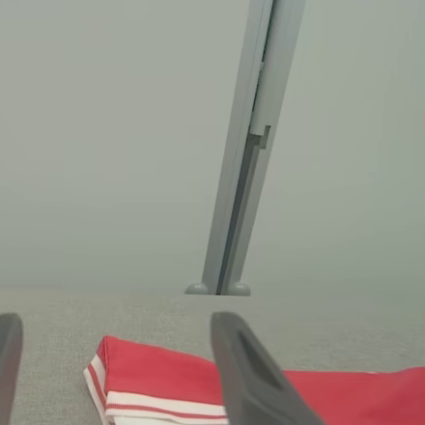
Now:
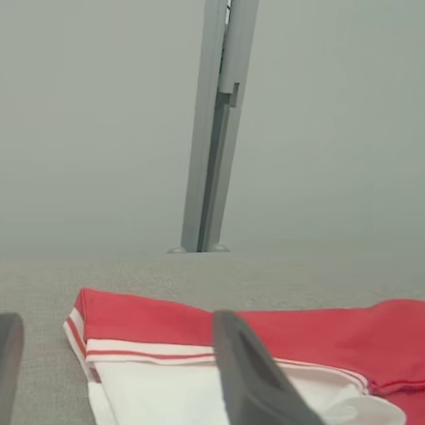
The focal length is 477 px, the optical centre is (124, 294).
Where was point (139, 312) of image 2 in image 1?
[162, 365]
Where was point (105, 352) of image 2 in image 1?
[126, 406]
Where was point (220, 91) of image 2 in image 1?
[251, 132]
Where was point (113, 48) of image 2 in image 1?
[148, 86]
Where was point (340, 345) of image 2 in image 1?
[365, 414]
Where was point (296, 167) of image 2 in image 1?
[322, 212]
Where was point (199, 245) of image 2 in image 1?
[219, 287]
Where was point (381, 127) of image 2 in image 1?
[410, 177]
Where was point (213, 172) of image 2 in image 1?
[239, 211]
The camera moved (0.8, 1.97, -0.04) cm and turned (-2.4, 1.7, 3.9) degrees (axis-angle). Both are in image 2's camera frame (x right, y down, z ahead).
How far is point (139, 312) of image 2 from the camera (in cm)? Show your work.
Same point in image 1: (162, 365)
Lens distortion: small
Corrected for the turn = (162, 365) rotated by (2.4, -1.7, -3.9) degrees = (152, 342)
Parallax in y = 342 - 312 = 30 px
Pixels from centre = 342 - 294 = 48 px
Depth = (focal length × move down - pixels from centre × move ahead) / parallax = (477 × 1.97 - 48 × (-0.04)) / 30 = (939.69 - (-1.92)) / 30 = 941.61 / 30 = 31.4 cm
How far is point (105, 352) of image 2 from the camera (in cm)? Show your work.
Same point in image 1: (126, 406)
Lens distortion: small
Corrected for the turn = (126, 406) rotated by (2.4, -1.7, -3.9) degrees = (119, 385)
Parallax in y = 385 - 352 = 33 px
Pixels from centre = 385 - 294 = 91 px
Depth = (focal length × move down - pixels from centre × move ahead) / parallax = (477 × 1.97 - 91 × (-0.04)) / 33 = (939.69 - (-3.64)) / 33 = 943.33 / 33 = 28.6 cm
